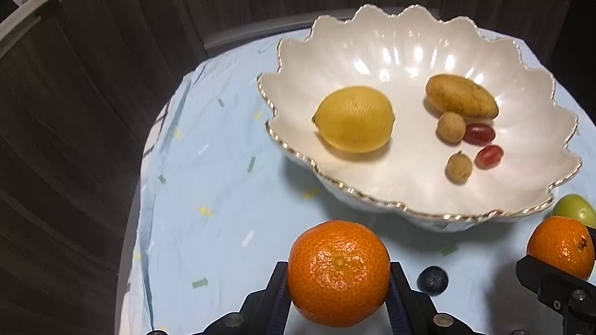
Prompt: How wide does the hand have to open to take the mandarin at 339,263?
Response: approx. 4.0 centimetres

Prompt: How wide does the lemon at 354,119 measure?
Response: approx. 5.9 centimetres

Prompt: Work out how far the lemon at 354,119 is from the white scalloped bowl at 391,53.
Response: approx. 15.0 centimetres

Prompt: How far off is the white scalloped bowl from whoever took this picture?
Response: approx. 27.9 centimetres

